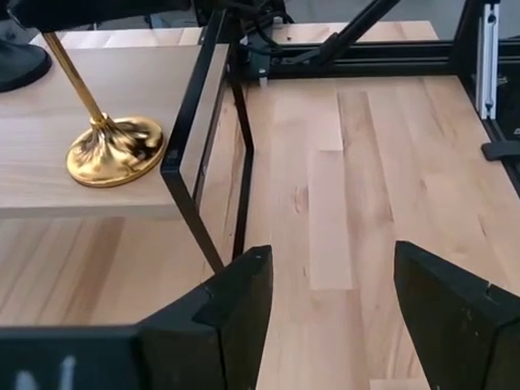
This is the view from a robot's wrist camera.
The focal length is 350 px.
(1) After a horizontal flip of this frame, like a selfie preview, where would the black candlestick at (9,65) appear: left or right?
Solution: Right.
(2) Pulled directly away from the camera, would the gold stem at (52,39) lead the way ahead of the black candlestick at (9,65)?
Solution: No.
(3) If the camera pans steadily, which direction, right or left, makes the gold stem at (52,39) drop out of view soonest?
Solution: Right.
